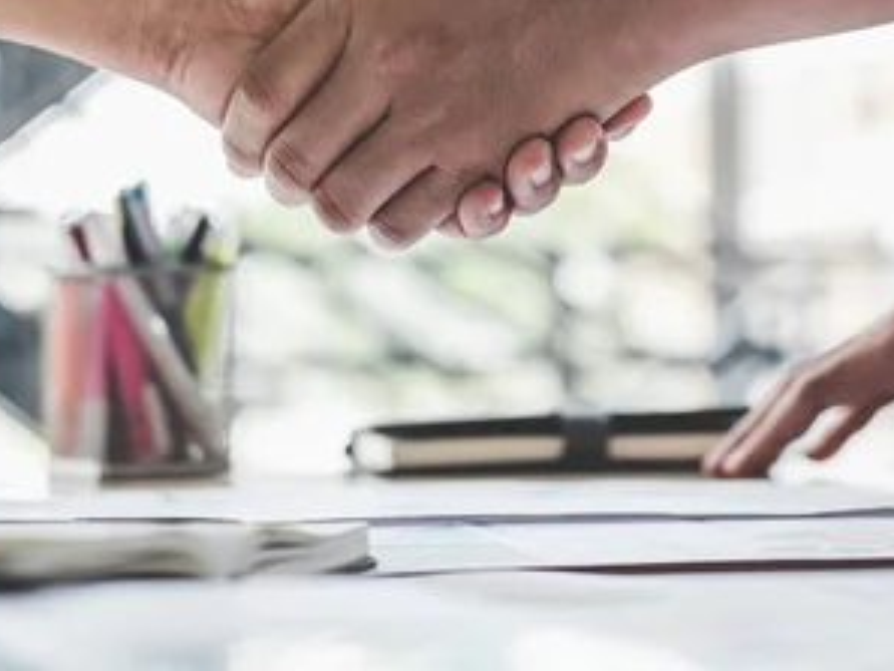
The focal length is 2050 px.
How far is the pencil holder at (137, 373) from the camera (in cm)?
124.3
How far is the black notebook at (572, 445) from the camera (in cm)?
123.7
